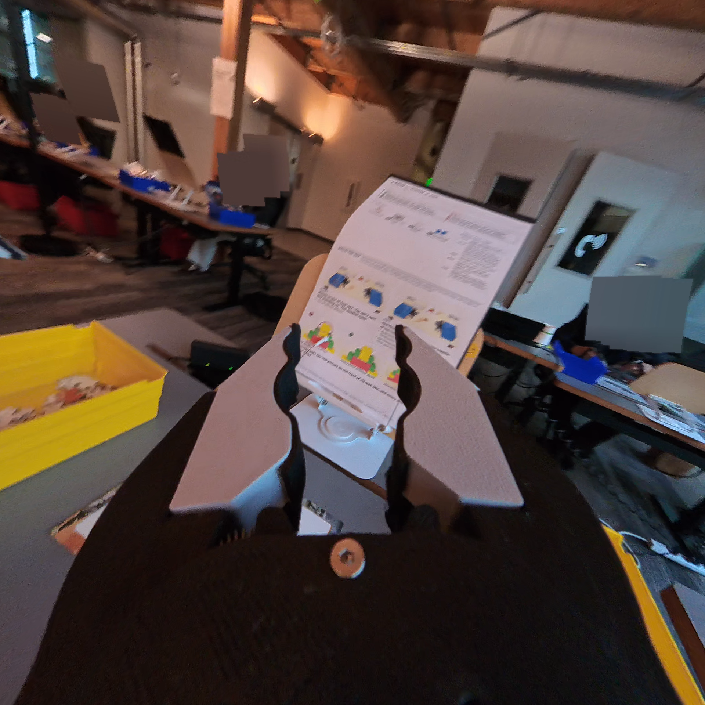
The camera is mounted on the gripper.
From this vantage point, how far off is the surface at <376, 353>?
Answer:
It's roughly 50 cm from the lens.
From this vantage point, how far off is the surface at <3, 156>?
Answer:
It's roughly 314 cm from the lens.
From this vantage point, how far off is the surface at <55, 227>?
Answer:
It's roughly 312 cm from the lens.
